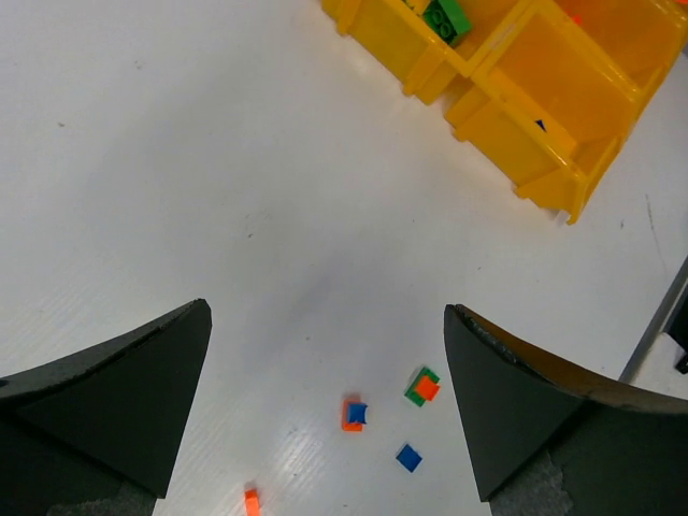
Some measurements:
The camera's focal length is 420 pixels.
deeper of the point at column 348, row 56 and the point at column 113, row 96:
the point at column 348, row 56
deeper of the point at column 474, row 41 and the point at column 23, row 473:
the point at column 474, row 41
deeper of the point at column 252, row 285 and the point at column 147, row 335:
the point at column 252, row 285
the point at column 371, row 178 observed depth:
40.4 cm
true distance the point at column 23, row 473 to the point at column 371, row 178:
36.5 cm
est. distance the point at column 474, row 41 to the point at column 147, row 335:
46.5 cm
